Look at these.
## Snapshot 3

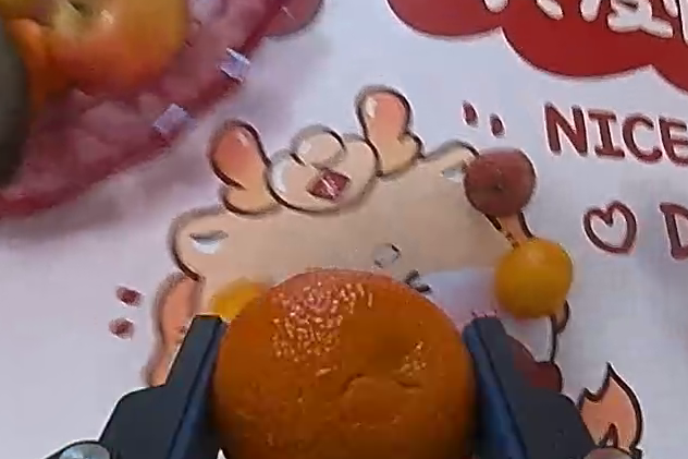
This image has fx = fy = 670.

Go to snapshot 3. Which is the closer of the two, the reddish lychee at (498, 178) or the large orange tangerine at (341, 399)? the large orange tangerine
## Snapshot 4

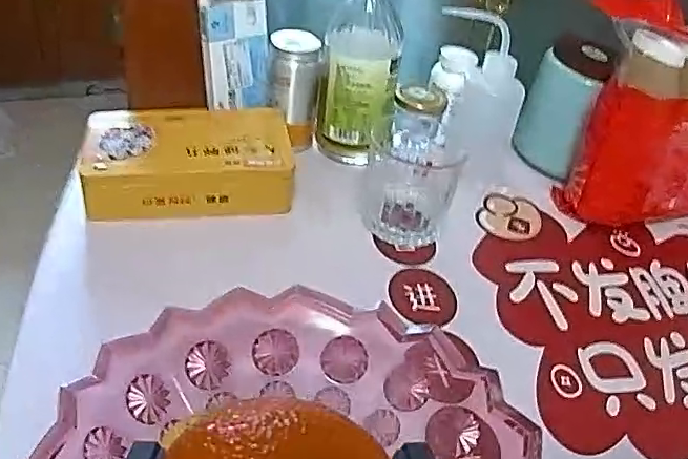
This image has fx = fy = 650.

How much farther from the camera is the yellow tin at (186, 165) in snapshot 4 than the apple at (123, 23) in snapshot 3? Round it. 26 cm
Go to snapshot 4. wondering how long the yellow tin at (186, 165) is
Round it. 18 cm
